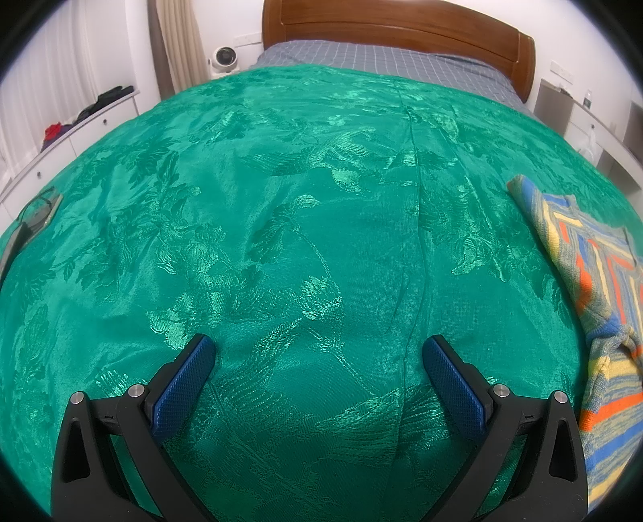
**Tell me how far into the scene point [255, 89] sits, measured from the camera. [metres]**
0.414 metres

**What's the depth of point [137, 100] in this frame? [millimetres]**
1240 millimetres

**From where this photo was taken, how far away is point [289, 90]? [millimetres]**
385 millimetres

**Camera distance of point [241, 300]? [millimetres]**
107 millimetres

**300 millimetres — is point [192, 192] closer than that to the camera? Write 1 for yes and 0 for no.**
1

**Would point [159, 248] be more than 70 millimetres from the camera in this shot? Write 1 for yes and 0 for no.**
1

